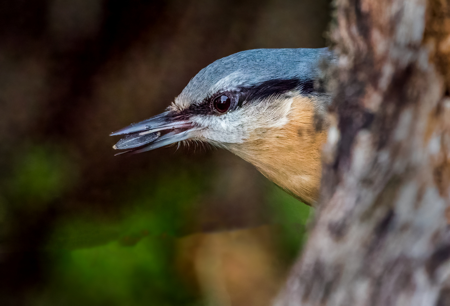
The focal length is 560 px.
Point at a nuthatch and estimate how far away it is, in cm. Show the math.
Position in the image: (251, 114)
Opposite edges: (111, 134), (325, 114)
Apparent size = √((325 − 111)² + (134 − 114)²) = 215 px
Real size ≈ 4.1 cm
Distance from the camera = focal length × real size / apparent size = 560 × 4.1 / 215 = 10.7 cm
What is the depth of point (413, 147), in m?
0.07
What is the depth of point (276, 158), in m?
0.11
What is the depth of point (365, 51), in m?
0.07
